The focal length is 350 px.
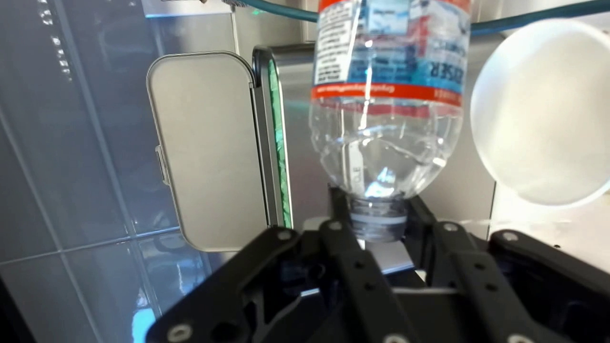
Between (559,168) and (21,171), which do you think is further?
(21,171)

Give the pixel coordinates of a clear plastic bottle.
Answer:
[388,138]

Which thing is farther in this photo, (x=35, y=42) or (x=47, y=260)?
(x=47, y=260)

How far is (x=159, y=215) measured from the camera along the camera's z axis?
0.564 metres

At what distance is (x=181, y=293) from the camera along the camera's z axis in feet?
2.106

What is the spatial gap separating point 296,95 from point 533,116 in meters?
0.151

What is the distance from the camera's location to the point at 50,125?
46.4 cm

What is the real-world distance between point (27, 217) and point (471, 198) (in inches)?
23.05

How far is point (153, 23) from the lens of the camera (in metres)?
0.452

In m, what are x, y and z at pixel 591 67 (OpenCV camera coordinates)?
(0.116, -0.043, 0.143)

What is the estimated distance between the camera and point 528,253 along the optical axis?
0.110 m

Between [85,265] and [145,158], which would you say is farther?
[85,265]

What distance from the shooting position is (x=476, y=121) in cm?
20.6

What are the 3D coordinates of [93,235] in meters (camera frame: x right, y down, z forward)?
(-0.333, 0.098, 0.544)

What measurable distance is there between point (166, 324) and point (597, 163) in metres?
0.175

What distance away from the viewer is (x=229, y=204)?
400mm

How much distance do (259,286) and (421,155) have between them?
8.4 cm

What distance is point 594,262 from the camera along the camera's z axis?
255 millimetres
